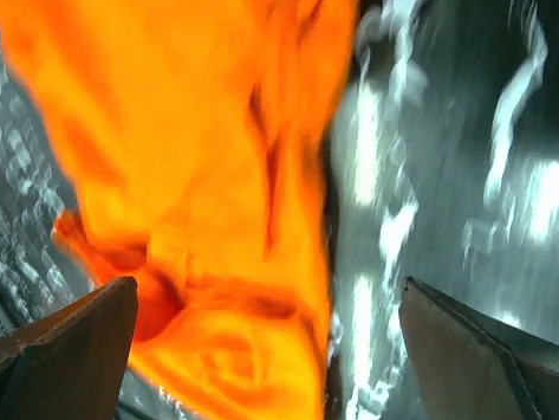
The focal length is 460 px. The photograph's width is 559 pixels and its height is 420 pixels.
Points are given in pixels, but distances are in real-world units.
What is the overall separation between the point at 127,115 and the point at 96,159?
45 millimetres

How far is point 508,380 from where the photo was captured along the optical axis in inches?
3.19

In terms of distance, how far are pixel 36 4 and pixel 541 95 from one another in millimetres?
218

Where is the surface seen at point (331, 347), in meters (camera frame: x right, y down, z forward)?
(0.032, 0.084, 0.280)

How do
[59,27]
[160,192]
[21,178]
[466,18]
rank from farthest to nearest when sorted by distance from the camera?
[21,178], [160,192], [59,27], [466,18]

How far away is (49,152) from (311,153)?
234mm

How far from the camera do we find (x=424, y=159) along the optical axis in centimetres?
18.5

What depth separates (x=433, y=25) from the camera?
0.521 feet

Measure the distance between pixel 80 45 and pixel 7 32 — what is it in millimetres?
55

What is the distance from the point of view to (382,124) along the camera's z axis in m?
0.187

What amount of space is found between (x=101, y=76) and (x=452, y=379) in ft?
0.672

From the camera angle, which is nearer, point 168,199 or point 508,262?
point 508,262

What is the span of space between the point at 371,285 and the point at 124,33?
6.57 inches

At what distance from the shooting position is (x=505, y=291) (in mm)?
196

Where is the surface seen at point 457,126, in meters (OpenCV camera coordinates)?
(0.065, -0.031, 0.171)

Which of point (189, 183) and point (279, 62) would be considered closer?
point (279, 62)

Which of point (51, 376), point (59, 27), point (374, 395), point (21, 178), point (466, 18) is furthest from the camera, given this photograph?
point (21, 178)

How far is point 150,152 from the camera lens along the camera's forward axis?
0.801 feet

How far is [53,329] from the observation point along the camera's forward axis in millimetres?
98

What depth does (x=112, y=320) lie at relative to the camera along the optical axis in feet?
0.411

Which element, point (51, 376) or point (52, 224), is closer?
point (51, 376)

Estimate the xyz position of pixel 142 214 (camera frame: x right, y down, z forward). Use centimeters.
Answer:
(-8.2, 0.3, 27.5)

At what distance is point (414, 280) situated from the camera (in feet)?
0.457
